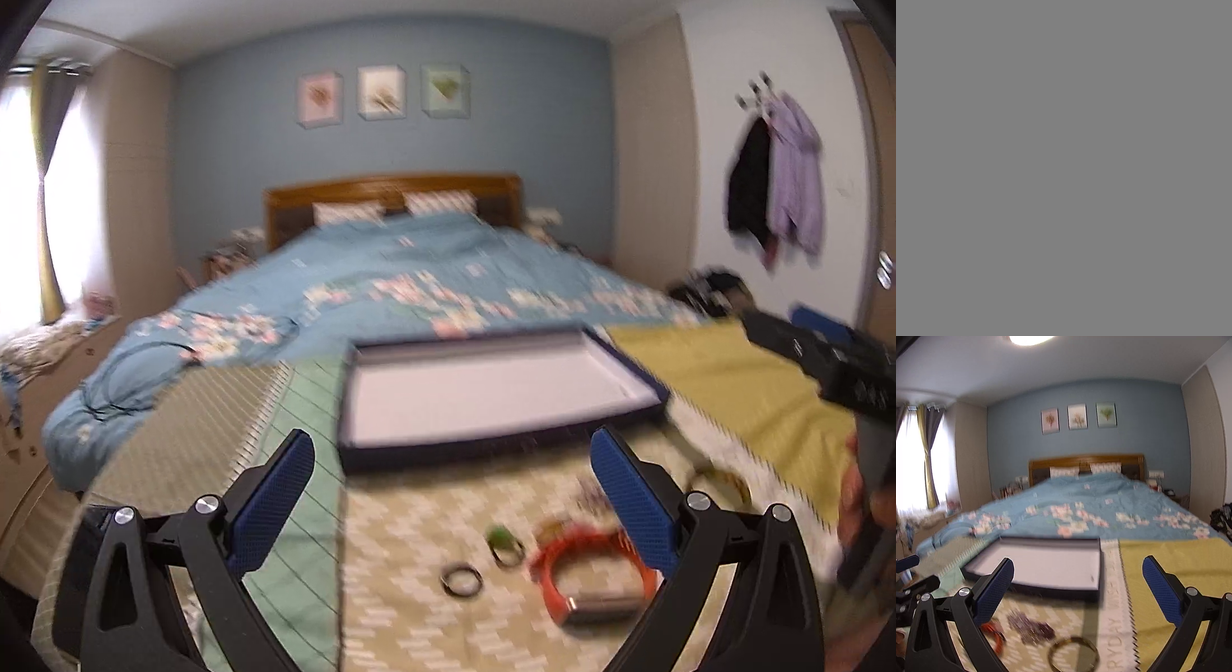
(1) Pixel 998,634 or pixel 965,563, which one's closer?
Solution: Pixel 998,634
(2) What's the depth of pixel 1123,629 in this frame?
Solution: 15.5 centimetres
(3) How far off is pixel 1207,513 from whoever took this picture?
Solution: 150.3 centimetres
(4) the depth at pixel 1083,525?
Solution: 71.8 centimetres
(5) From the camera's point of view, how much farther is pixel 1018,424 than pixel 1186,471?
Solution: 55.9 centimetres
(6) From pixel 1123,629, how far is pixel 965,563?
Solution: 34.6 centimetres
